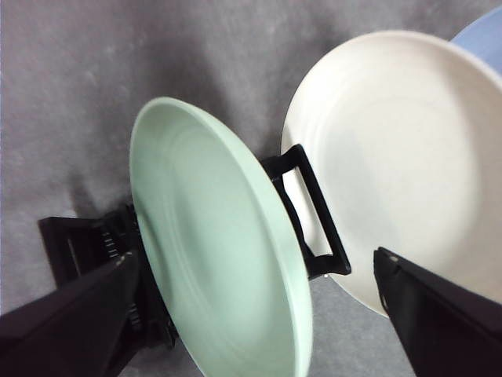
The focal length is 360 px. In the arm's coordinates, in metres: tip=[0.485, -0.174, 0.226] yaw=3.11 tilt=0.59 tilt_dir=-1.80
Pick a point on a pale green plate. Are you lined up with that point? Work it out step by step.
Pale green plate: pixel (223, 253)
Going straight down, the gripper lands at: (237, 264)
Gap right in the image ≈ -0.008 m
Gap up in the image ≈ 0.008 m
Image right, in the arm's axes = (cos(yaw), sin(yaw)) = (cos(3.11), sin(3.11)) = (-1.000, 0.032)
Image up, in the arm's axes = (-sin(yaw), cos(yaw)) = (-0.032, -1.000)
Move = gap right × image right + gap up × image up = -0.008 × (-1.000, 0.032) + 0.008 × (-0.032, -1.000) = (0.008, -0.008) m
New position = tip + move = (0.485, -0.174) + (0.008, -0.008) = (0.493, -0.182) m
Length of the move = √(0.008² + (-0.008)²) = 0.011 m
Lined up (within 0.02 m)? 0.011 < 0.02, so yes
